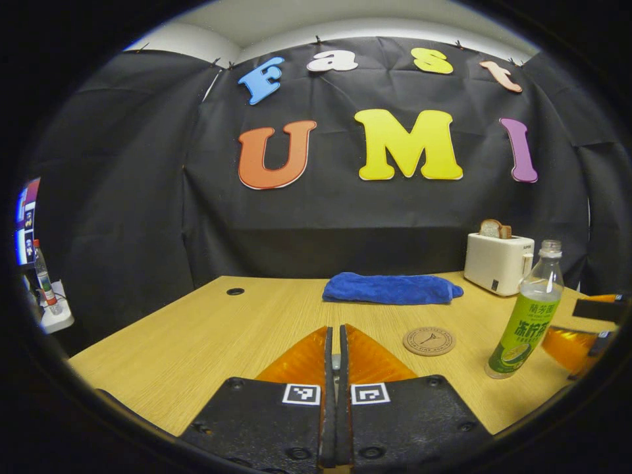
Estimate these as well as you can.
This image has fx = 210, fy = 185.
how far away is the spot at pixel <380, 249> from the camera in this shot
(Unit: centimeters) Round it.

Looking through the camera, the spot at pixel <380, 249> is about 61 centimeters away.

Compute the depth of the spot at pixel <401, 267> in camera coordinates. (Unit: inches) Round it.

The spot at pixel <401, 267> appears at a camera distance of 24 inches.

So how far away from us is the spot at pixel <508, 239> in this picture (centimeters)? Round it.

Looking through the camera, the spot at pixel <508, 239> is about 34 centimeters away.

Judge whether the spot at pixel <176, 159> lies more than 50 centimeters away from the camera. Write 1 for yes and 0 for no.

1

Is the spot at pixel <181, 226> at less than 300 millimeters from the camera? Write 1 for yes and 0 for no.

0

